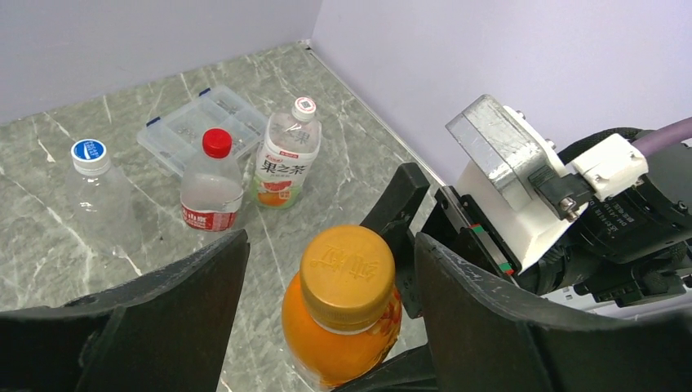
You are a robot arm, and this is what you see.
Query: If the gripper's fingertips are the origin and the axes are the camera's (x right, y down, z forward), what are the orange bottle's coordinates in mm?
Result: (5, 22, -12)
